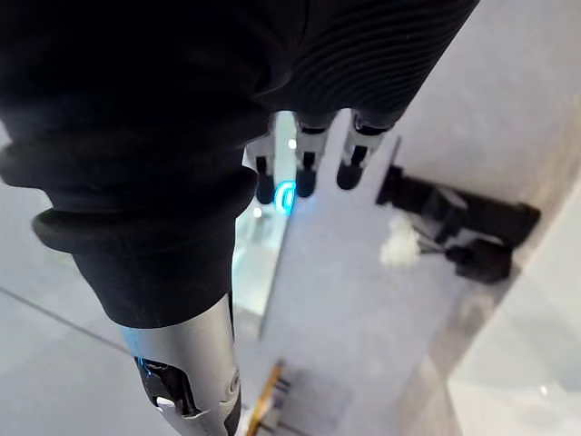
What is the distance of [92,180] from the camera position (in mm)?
46

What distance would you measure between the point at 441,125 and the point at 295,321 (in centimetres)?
42.7

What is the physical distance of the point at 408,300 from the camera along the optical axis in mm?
473

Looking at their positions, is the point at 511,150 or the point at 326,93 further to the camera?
the point at 511,150

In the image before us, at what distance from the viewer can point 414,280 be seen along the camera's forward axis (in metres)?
0.460

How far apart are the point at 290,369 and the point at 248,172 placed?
63.3cm

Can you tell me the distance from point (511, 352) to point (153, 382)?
410mm

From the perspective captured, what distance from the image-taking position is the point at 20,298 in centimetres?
82.7

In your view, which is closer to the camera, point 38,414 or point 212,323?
point 212,323

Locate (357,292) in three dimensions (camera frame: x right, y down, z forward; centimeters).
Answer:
(13.4, 11.6, 50.4)

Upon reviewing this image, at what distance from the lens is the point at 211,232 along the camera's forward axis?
0.060m

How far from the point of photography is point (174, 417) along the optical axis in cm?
9.0

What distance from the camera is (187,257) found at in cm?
6.2

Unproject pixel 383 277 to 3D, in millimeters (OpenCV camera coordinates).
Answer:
(173, 84, 478)

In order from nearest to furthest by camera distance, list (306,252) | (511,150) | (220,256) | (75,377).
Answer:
(220,256) < (511,150) < (306,252) < (75,377)

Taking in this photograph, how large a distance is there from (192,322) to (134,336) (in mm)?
15

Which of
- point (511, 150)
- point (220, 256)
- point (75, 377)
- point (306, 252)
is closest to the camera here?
point (220, 256)

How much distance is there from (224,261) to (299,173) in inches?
3.65

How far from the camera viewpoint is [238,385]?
10.4 cm

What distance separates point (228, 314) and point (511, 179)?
0.448 m

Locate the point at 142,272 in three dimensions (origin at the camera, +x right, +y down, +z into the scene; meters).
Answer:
(-0.031, 0.009, 0.061)

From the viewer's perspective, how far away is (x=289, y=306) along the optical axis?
22.12 inches

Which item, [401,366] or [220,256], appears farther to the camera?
[401,366]
